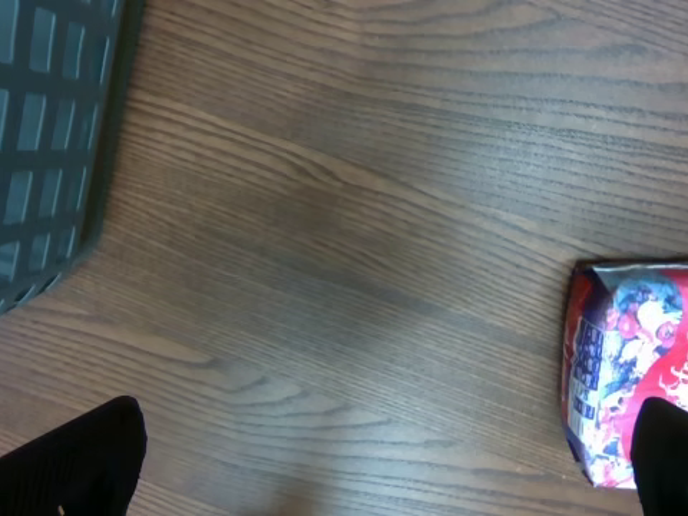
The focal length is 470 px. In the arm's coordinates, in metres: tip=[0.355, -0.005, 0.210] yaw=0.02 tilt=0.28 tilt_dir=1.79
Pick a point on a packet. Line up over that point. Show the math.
Packet: pixel (680, 327)
Going straight down, the gripper lands at: (397, 252)
Gap right in the image ≈ 0.153 m
Gap up in the image ≈ -0.029 m
Image right, in the arm's axes = (cos(yaw), sin(yaw)) = (cos(0.02), sin(0.02)) = (1.000, 0.020)
Image up, in the arm's axes = (-sin(yaw), cos(yaw)) = (-0.020, 1.000)
Move = gap right × image right + gap up × image up = 0.153 × (1.000, 0.020) + (-0.029) × (-0.020, 1.000) = (0.154, -0.026) m
Goal = tip + move = (0.355, -0.005) + (0.154, -0.026) = (0.509, -0.031) m
Length of the move = √(0.154² + (-0.026)²) = 0.156 m
Lined up to begin with (within 0.02 m)? 0.156 ≥ 0.02, so no
